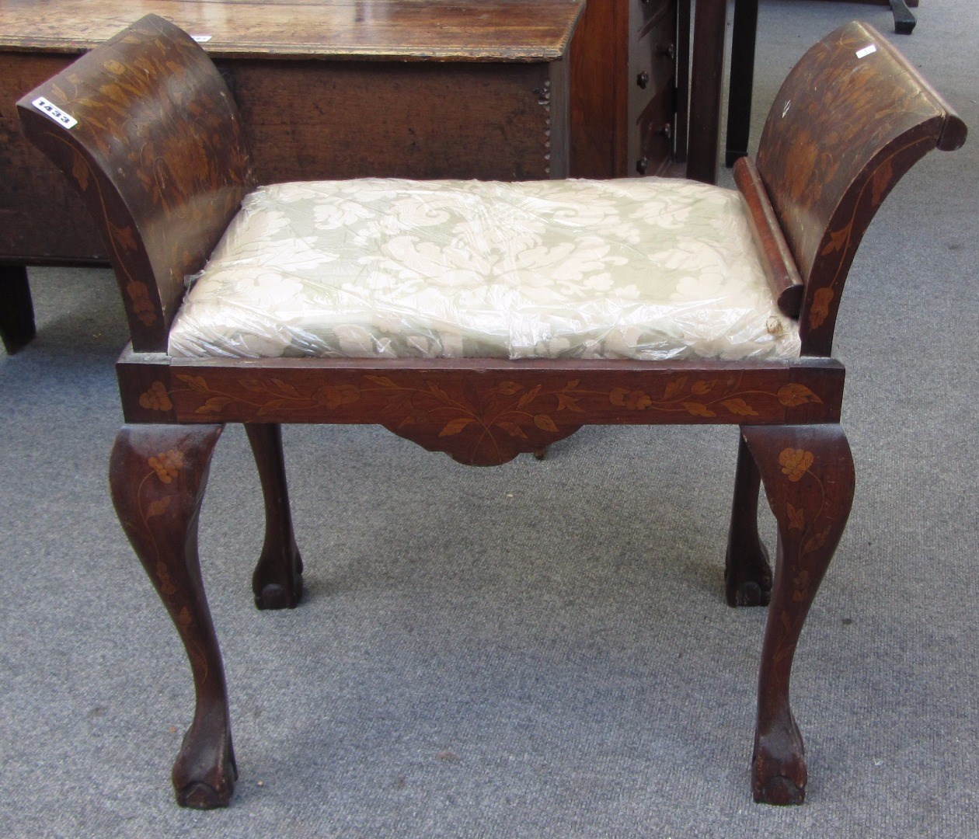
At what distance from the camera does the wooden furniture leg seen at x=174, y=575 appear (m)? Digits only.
1.57
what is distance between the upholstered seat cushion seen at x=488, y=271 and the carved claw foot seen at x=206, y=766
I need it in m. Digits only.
0.54
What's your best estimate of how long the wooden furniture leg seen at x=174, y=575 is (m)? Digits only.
0.34
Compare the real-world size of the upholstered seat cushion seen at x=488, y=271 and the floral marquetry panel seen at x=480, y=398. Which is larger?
floral marquetry panel
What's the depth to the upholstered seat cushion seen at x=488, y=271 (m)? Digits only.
1.59
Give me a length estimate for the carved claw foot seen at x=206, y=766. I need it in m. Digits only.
0.09
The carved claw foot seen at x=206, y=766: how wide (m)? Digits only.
0.06
